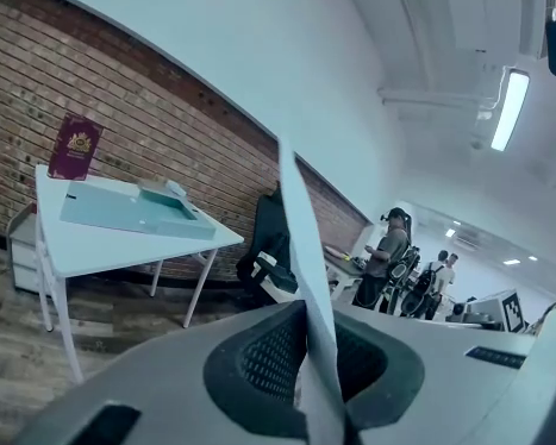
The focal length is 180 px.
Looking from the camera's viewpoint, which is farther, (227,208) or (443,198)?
(443,198)

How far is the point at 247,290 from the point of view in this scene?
1.186 metres

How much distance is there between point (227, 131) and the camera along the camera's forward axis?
114.3 cm

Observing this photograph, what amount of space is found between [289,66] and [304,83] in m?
0.181

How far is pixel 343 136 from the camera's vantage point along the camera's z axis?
1632mm

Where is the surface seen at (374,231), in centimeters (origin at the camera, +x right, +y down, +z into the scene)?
(182.3, 18.4, 310.9)

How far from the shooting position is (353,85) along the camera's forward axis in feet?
4.581

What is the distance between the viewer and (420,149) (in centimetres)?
250.7

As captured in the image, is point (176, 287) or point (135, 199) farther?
point (176, 287)

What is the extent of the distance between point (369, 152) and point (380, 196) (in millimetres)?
1084

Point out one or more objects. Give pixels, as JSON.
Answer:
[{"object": "paper", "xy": [305, 256]}]

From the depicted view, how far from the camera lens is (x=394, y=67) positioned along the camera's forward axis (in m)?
1.463

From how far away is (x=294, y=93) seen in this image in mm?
1137

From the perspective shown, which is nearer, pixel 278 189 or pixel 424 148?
pixel 278 189

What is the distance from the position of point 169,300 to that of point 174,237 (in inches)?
35.25

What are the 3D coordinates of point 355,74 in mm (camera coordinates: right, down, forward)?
(725, -1474, 1347)

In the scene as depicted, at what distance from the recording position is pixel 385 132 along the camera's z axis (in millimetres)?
2070

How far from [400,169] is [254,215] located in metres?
3.118
